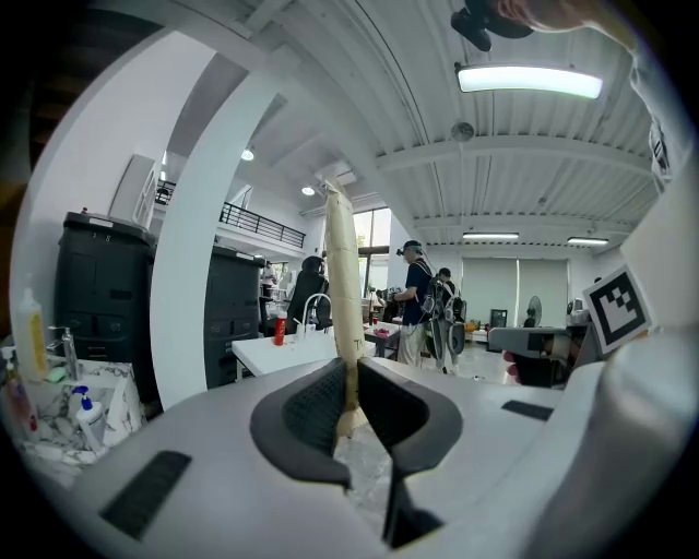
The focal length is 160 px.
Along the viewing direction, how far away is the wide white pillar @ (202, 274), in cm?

about 51.2 cm

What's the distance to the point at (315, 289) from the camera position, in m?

about 1.598 m

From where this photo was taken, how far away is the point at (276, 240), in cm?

about 588.8 cm

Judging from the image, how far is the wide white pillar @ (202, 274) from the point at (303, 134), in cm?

about 515.3 cm

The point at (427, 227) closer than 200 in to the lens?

yes

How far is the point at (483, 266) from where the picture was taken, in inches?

about 149.6 in

